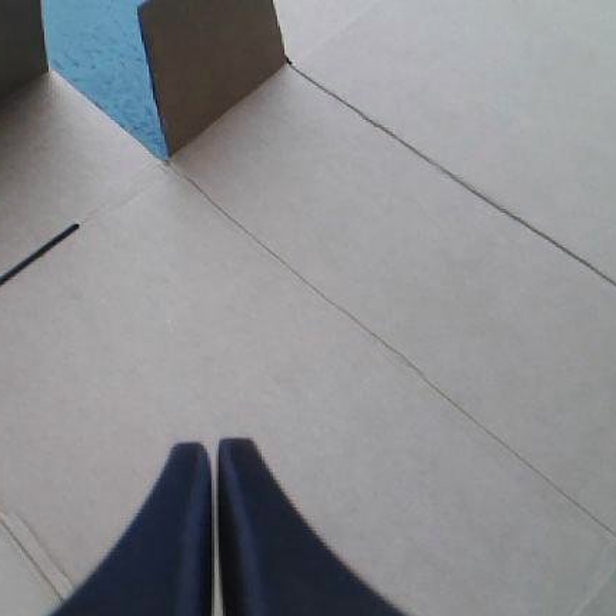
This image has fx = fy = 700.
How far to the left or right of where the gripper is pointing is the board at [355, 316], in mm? 73 millimeters right
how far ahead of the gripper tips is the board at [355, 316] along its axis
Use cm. 21.7 centimeters
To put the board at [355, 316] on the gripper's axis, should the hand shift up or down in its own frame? down
